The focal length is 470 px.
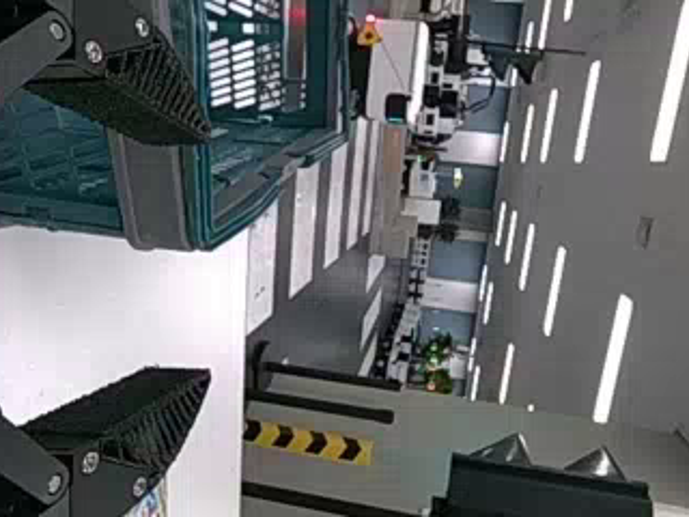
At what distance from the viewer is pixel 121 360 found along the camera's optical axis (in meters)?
0.440

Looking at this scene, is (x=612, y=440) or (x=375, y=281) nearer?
(x=612, y=440)

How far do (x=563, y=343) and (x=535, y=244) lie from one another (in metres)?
2.756

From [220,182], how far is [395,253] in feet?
21.453

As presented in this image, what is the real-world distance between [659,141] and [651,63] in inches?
38.03

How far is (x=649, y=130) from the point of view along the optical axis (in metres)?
3.900

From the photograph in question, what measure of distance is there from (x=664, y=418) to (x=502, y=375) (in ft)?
18.813

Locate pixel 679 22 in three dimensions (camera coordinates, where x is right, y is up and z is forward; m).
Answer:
(2.652, 1.873, 3.489)

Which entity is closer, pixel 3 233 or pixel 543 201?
pixel 3 233

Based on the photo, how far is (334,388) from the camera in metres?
3.192

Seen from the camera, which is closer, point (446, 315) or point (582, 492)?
point (582, 492)

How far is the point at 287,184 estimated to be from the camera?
2965mm

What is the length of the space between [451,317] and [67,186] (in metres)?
12.736

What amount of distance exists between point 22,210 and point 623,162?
16.882 ft

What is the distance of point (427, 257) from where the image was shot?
12.539m

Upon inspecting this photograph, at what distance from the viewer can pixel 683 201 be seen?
3167 mm

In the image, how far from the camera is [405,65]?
3322mm

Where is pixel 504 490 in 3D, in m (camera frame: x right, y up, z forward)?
(0.590, -0.851, 1.673)

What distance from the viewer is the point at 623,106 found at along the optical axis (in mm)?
4603

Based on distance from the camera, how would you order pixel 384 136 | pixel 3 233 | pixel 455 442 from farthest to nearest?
1. pixel 384 136
2. pixel 455 442
3. pixel 3 233

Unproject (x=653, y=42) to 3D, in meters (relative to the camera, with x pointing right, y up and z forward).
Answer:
(2.842, 1.996, 4.070)

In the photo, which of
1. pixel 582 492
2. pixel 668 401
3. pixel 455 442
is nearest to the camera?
pixel 582 492

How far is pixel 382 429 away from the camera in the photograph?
2.694 m
